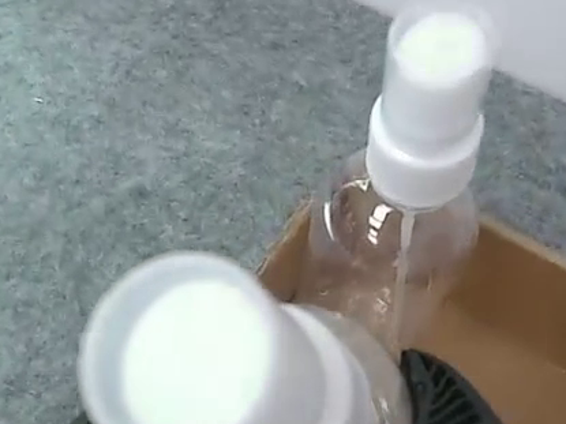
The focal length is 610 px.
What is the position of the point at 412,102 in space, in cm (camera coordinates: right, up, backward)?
(2.4, 2.0, -11.4)

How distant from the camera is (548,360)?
226mm

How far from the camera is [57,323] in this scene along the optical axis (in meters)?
0.229

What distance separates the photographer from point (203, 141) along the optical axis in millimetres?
280

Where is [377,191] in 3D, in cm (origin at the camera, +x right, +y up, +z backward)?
(2.2, 0.5, -14.4)

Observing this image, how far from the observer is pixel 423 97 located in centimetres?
11.1

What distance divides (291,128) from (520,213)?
0.358 ft

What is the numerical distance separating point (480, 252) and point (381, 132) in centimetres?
9.6

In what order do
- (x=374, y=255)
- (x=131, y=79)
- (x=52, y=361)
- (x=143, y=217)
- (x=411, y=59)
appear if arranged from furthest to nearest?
(x=131, y=79) > (x=143, y=217) > (x=52, y=361) > (x=374, y=255) > (x=411, y=59)

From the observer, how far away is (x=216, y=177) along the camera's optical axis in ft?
0.883

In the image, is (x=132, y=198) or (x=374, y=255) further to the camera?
(x=132, y=198)

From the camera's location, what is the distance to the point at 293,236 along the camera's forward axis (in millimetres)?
198

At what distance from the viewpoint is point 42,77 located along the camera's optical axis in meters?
0.294

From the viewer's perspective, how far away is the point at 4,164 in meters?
0.266

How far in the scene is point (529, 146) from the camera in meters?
0.291

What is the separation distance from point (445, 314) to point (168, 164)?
133 mm

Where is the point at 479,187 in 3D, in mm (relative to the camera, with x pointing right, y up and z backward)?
(88, 11, -276)

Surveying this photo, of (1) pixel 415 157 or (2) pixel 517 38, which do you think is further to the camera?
(2) pixel 517 38

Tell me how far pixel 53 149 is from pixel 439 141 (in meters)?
0.200

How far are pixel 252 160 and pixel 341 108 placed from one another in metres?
0.053

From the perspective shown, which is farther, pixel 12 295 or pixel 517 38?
pixel 517 38

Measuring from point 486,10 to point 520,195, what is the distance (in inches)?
3.72

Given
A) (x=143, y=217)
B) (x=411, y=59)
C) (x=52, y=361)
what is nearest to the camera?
(x=411, y=59)
